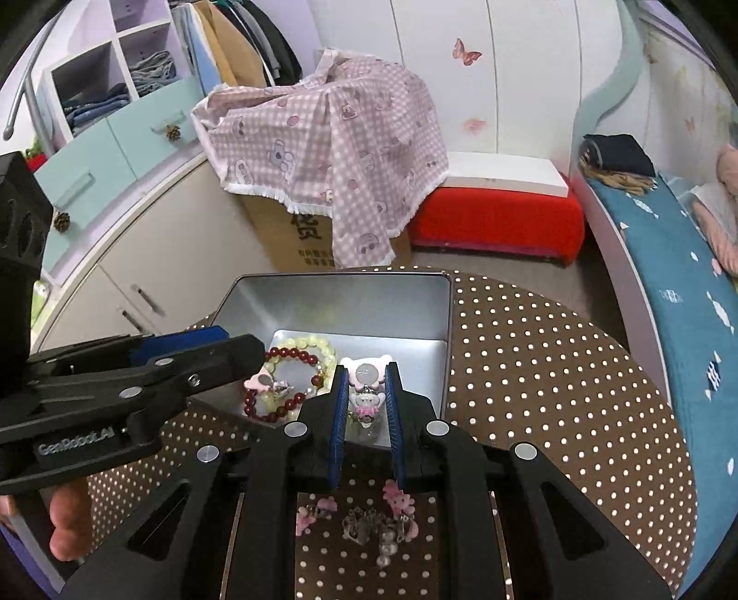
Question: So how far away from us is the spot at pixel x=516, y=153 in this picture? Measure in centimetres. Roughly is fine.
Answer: 107 centimetres.

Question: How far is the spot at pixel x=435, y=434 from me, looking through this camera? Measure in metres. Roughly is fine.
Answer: 0.08 metres.

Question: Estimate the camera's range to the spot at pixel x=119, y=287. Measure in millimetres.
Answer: 511 millimetres.

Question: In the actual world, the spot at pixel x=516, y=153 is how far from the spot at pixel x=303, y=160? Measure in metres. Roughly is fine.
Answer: 1.06 metres.

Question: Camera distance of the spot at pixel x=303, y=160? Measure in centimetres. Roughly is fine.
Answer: 60 centimetres.

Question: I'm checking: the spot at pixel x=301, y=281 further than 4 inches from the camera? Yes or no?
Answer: Yes.

